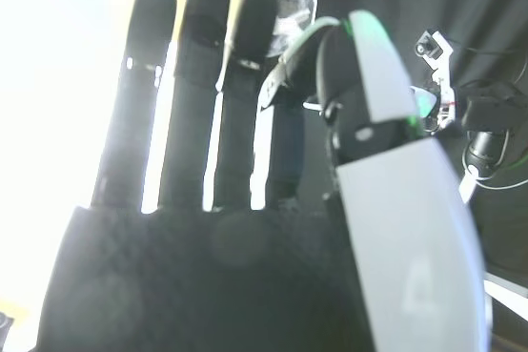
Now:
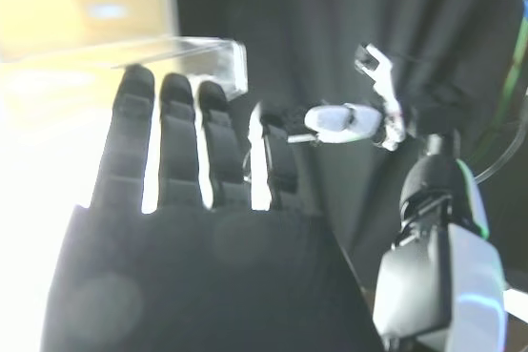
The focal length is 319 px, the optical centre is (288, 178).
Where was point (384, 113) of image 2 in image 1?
[440, 103]
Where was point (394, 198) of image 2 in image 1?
hidden
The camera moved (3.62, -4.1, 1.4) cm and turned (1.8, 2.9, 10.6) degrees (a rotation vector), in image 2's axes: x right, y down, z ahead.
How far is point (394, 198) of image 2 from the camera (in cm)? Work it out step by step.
Match in image 1: hidden, so can't triangulate
Depth: about 103.7 cm
